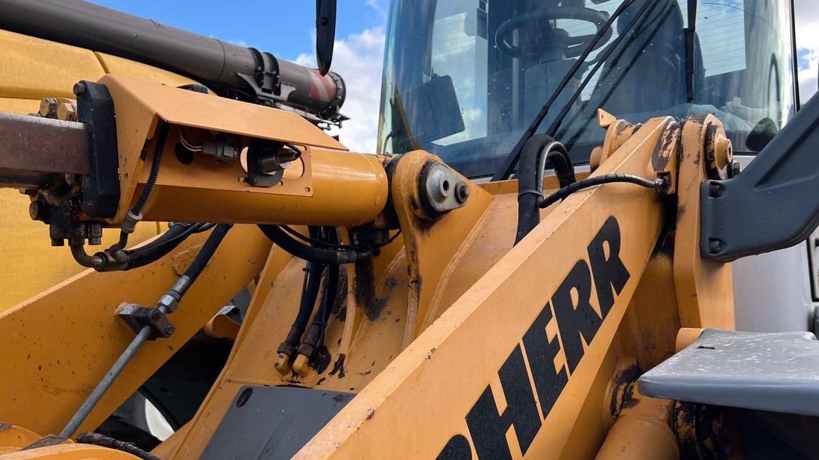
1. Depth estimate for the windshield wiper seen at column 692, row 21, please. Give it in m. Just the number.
4.17
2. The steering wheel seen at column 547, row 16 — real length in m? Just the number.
0.42
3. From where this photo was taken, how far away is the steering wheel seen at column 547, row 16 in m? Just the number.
4.41
